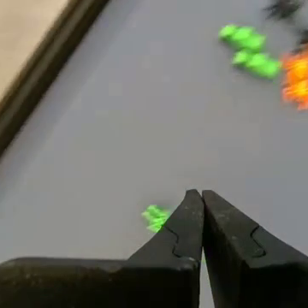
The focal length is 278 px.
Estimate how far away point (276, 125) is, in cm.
22.1
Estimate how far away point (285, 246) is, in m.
0.062
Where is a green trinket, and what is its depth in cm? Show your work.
Position in the image: (156, 217)
Edges: (146, 227), (161, 207)
Apparent span = sqrt((161 - 146)**2 + (227 - 207)**2) = 25 px
True span ~ 2.0 cm
Depth = focal length * true span / apparent span = 278 * 2.0 / 25 = 22.2 cm
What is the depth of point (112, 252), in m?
0.228
